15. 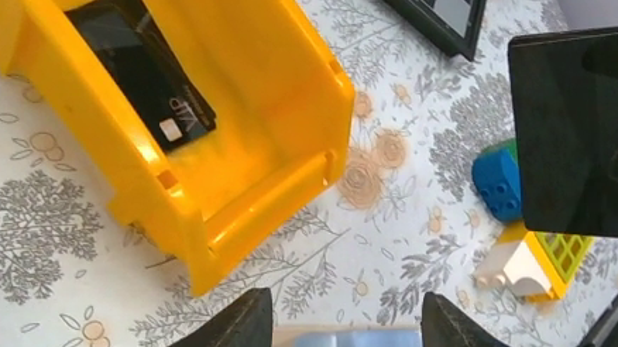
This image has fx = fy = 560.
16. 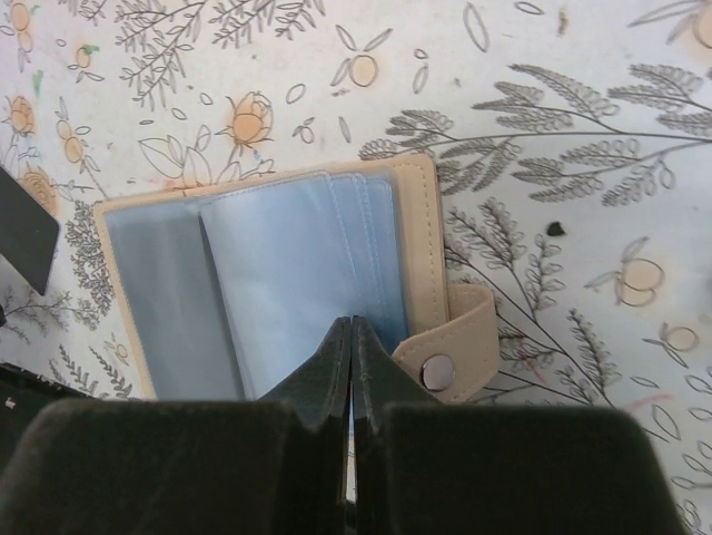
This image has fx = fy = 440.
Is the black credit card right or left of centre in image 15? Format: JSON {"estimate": "left"}
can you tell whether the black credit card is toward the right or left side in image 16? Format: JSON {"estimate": "left"}
